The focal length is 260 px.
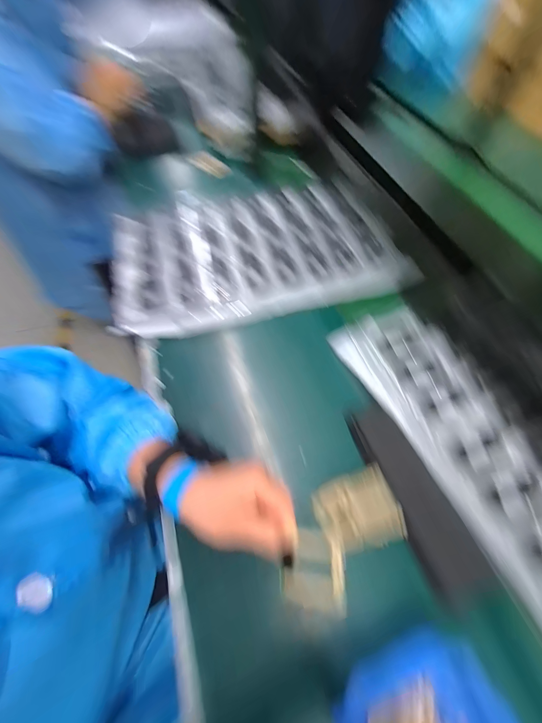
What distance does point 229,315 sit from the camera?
0.455 meters

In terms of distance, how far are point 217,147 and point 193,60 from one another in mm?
387

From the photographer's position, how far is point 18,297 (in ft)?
2.992

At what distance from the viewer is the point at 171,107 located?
2.833 ft

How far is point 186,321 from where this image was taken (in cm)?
43.3

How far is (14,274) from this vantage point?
2.747 ft

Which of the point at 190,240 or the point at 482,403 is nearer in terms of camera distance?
the point at 482,403

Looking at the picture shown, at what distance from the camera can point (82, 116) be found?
0.546 meters

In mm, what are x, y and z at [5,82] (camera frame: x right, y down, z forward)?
(-426, -447, 422)

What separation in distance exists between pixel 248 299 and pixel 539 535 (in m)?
0.488

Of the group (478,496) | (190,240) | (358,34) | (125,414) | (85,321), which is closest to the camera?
(125,414)

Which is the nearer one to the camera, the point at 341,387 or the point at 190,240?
the point at 341,387

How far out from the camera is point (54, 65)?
659 mm

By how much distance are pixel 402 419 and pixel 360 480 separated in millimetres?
107

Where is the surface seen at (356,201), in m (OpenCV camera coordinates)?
(0.204, -0.380, 0.625)

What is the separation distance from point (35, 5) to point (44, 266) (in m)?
0.579

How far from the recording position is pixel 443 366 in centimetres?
39.2

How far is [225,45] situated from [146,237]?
82.4cm

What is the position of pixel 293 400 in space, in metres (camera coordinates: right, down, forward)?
(0.036, 0.061, 0.410)

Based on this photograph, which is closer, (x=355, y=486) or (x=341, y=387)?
(x=355, y=486)

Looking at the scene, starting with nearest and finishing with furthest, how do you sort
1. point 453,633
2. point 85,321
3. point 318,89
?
1. point 453,633
2. point 318,89
3. point 85,321

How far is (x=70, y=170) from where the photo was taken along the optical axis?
0.555 metres

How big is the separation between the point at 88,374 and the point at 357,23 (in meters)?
0.980
